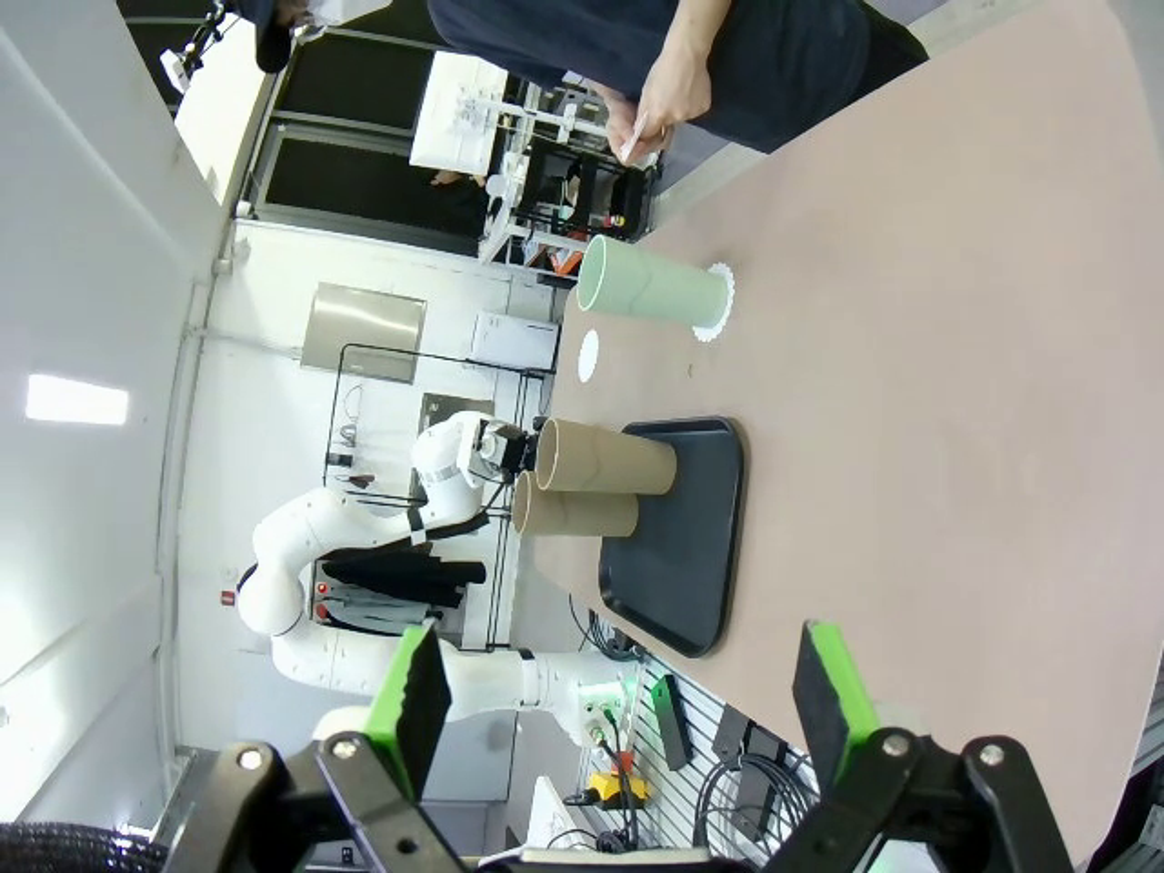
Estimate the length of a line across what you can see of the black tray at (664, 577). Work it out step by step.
Actual size ≈ 26.7 cm
Edges: (659, 639), (683, 421)
Apparent size = √((683 - 659)² + (639 - 421)²) = 219 px
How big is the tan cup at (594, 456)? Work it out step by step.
Actual size ≈ 16.8 cm
Edges: (539, 454), (676, 461)
Apparent size = √((676 - 539)² + (461 - 454)²) = 137 px
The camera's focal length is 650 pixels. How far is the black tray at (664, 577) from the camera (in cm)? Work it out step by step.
Depth = focal length · actual size / apparent size = 650 · 26.7 / 219 = 79.2 cm
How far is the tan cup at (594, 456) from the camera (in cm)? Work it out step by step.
Depth = focal length · actual size / apparent size = 650 · 16.8 / 137 = 79.7 cm
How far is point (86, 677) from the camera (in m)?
2.618
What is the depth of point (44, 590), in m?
2.195
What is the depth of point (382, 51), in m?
4.370
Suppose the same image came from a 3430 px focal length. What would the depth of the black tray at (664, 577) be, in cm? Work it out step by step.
Depth = focal length · actual size / apparent size = 3430 · 26.7 / 219 = 418.2 cm
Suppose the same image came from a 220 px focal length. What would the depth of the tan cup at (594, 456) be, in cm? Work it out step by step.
Depth = focal length · actual size / apparent size = 220 · 16.8 / 137 = 27.0 cm
